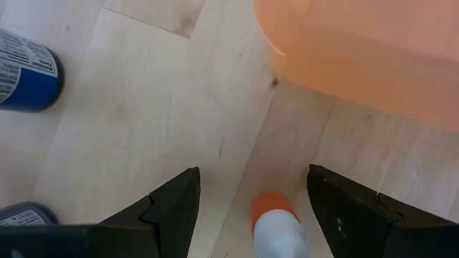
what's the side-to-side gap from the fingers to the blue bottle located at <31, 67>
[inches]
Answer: Left 3.6 inches
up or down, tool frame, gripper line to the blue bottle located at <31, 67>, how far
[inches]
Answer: Up 1.9 inches
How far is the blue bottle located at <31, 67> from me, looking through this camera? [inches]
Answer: 3.7 inches
